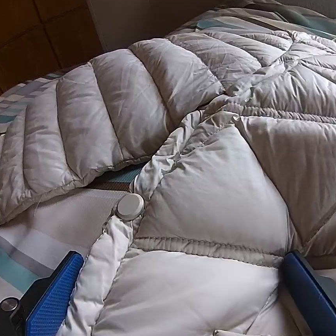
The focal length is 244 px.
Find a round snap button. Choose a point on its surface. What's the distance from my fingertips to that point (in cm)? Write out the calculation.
Where the fingertips would meet: pixel (184, 251), depth ≈ 13.1 cm
Round snap button: pixel (130, 206), depth ≈ 11.4 cm
Forward = object depth - fingertip depth = 11.4 - 13.1 = -1.7 cm
Right of the fingertips ≈ -2.6 cm
Down from the fingertips ≈ -2.6 cm
Straight-line distance = sqrt(forward^2 + right^2 + down^2) = sqrt((-1.7)^2 + (-2.6)^2 + (-2.6)^2) = 4.1 cm
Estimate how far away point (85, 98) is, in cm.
19.3
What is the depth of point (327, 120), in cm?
12.0
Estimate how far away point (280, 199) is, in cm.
11.2
